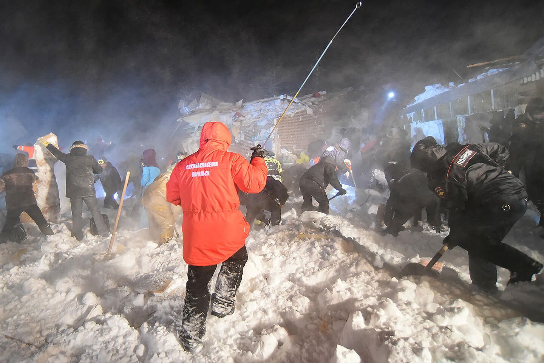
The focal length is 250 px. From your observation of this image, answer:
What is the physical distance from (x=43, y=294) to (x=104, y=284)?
53 centimetres

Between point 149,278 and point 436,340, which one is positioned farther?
point 149,278

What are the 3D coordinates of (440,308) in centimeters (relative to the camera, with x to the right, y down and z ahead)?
(122, 92, 178)

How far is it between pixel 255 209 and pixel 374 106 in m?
11.3

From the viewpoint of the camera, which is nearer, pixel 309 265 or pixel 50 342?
pixel 50 342

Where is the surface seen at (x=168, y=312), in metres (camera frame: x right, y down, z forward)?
(-0.93, 1.17, 2.20)

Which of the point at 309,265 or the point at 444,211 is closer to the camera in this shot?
the point at 309,265

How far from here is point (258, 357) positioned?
1.68m

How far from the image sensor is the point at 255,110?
1271 centimetres

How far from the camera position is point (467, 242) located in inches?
101

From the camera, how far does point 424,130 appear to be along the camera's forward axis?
10.8m

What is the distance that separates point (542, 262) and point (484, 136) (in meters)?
6.00

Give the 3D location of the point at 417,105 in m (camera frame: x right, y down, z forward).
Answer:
(6.61, -3.46, 11.16)

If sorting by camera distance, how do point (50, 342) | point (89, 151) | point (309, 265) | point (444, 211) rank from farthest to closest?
1. point (89, 151)
2. point (444, 211)
3. point (309, 265)
4. point (50, 342)

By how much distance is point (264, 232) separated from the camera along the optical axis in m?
4.10

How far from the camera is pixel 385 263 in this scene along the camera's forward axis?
2.68m

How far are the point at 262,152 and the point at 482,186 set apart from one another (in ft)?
7.34

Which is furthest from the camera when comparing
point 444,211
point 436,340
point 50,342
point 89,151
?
point 89,151

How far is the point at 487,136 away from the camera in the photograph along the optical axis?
25.6 feet

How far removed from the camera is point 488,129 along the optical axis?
22.4 ft

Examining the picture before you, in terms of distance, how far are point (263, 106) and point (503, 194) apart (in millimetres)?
11254

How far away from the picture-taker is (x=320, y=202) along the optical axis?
522cm

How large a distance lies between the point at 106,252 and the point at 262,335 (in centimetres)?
344
